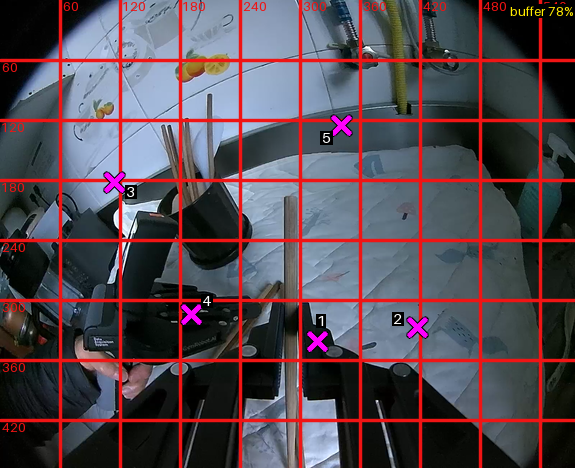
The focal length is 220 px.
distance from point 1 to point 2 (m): 0.154
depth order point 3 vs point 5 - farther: point 3
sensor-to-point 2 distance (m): 0.177
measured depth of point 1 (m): 0.081
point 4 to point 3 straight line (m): 0.495
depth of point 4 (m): 0.171
